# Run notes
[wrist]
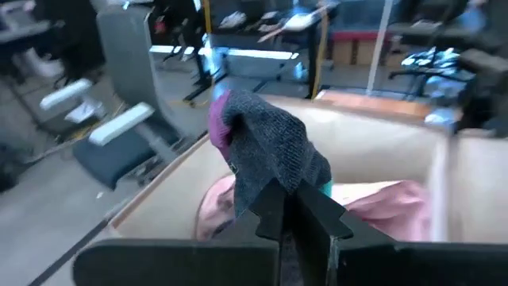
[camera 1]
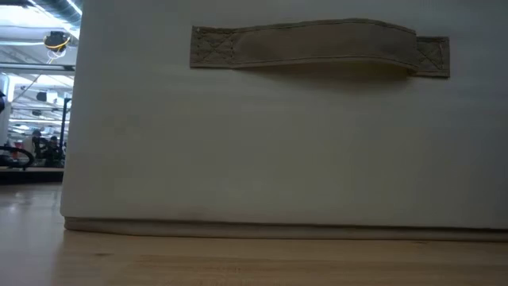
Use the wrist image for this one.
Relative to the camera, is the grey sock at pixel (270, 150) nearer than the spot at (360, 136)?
Yes.

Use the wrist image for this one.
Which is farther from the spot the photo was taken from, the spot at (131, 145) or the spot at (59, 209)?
The spot at (59, 209).

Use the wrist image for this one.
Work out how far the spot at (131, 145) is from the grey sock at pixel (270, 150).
Approximately 131 centimetres.

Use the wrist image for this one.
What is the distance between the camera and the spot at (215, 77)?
Approximately 309 centimetres.

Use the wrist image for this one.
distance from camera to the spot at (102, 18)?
Approximately 128 centimetres.

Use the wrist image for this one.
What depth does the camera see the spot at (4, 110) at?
Approximately 257 centimetres.

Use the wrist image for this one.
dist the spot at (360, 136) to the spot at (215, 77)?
Approximately 290 centimetres.

